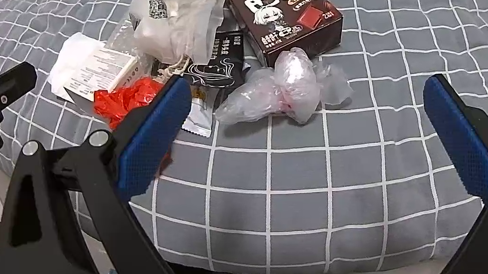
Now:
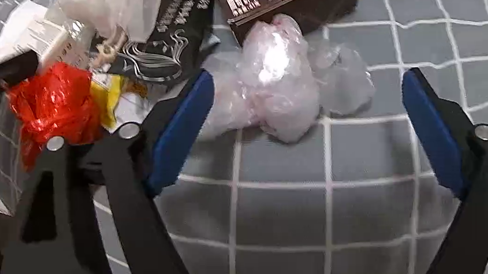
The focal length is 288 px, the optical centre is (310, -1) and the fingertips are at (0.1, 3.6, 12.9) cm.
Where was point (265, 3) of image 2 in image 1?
[285, 41]
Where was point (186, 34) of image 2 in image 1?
[231, 60]
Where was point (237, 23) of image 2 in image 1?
[268, 52]
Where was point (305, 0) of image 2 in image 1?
[308, 39]
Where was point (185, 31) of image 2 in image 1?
[230, 59]
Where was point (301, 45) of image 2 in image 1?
[310, 64]
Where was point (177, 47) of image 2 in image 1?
[227, 68]
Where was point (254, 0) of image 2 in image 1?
[278, 38]
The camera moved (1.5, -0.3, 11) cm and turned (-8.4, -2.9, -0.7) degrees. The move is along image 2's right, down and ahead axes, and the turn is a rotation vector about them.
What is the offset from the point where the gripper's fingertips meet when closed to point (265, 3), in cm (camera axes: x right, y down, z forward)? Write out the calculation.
Same point in image 1: (285, 41)
Lens distortion: small
With the camera's turn undone = (285, 41) rotated by (8.4, 2.9, 0.7) degrees = (300, -2)
Parallax in x = 300 - 265 = 35 px
Pixels from centre = 300 - 310 = -10 px
Depth = (focal length * move right - pixels from centre * move ahead) / parallax = (288 * 1.5 - (-10) * 11) / 35 = (432 - (-110)) / 35 = 542 / 35 = 15.5 cm
Right of the camera = (x - centre x) * depth / focal length = (265 - 310) * 15.5 / 288 = -2.4 cm
Down from the camera = (y - centre y) * depth / focal length = (3 - (-1)) * 15.5 / 288 = 0.2 cm
Offset = (right, down, depth) - fingertips = (-2.4, 0.2, 15.5) - (0.1, 3.6, 12.9) = (-2.5, -3.4, 2.6) cm
Between the fingers? no
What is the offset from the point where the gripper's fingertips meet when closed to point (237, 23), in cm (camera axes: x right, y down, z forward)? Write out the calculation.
Same point in image 1: (268, 52)
Lens distortion: small
With the camera's turn undone = (268, 52) rotated by (8.4, 2.9, 0.7) degrees = (283, 9)
Parallax in x = 283 - 237 = 46 px
Pixels from centre = 283 - 310 = -27 px
Depth = (focal length * move right - pixels from centre * move ahead) / parallax = (288 * 1.5 - (-27) * 11) / 46 = (432 - (-297)) / 46 = 729 / 46 = 15.8 cm
Right of the camera = (x - centre x) * depth / focal length = (237 - 310) * 15.8 / 288 = -4.0 cm
Down from the camera = (y - centre y) * depth / focal length = (23 - (-1)) * 15.8 / 288 = 1.3 cm
Offset = (right, down, depth) - fingertips = (-4.0, 1.3, 15.8) - (0.1, 3.6, 12.9) = (-4.1, -2.3, 2.9) cm
Between the fingers? no
